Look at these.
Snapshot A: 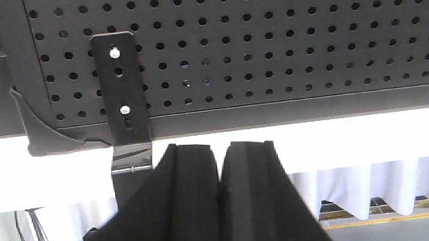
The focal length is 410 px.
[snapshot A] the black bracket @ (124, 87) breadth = 31 mm
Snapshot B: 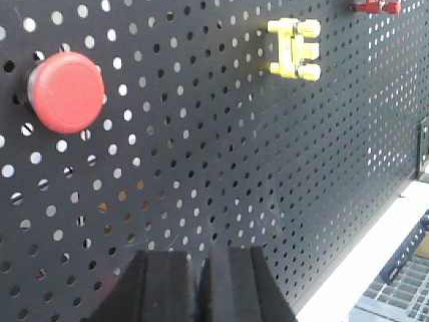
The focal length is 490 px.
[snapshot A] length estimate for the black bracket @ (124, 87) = 101 mm
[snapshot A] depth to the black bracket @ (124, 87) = 304 mm
